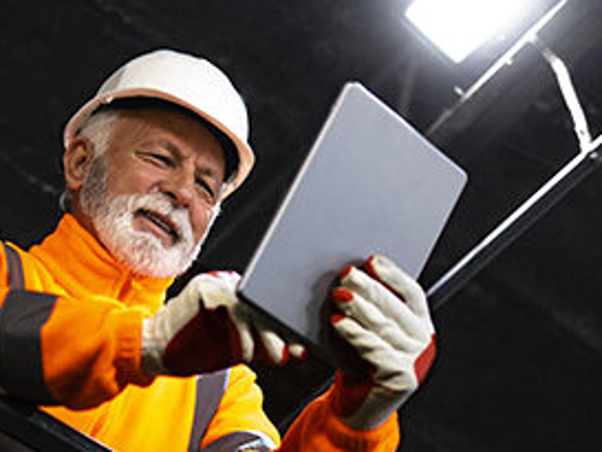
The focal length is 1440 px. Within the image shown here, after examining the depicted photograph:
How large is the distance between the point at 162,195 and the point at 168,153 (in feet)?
0.37

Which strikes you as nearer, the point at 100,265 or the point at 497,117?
the point at 100,265

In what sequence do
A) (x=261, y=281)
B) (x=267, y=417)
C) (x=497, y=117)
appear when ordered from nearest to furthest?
(x=261, y=281)
(x=267, y=417)
(x=497, y=117)

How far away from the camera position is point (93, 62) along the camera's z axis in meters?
5.22

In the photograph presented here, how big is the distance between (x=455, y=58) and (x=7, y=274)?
2.90 m

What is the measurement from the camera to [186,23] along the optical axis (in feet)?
16.9

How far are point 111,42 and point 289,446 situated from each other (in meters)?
3.31

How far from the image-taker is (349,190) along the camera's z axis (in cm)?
201

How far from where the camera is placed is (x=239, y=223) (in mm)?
5382

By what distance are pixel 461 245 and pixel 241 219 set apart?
0.89 meters

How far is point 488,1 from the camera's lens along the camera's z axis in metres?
4.99

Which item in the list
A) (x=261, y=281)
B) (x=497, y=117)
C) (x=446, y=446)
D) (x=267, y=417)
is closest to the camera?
(x=261, y=281)

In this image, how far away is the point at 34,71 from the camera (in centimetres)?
522

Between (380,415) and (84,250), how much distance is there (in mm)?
722

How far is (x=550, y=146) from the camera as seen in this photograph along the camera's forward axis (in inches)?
213

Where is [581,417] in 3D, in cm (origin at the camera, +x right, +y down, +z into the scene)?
(118, 81, 611)

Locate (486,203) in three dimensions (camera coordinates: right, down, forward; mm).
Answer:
(698, -80, 5518)

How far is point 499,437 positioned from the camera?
6168mm

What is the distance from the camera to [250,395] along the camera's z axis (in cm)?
256

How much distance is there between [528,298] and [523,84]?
1.10 metres

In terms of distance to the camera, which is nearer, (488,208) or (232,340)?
(232,340)

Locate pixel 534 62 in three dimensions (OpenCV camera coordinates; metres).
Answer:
(0.78, -0.54, 4.94)

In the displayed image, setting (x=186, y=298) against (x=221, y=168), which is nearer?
(x=186, y=298)
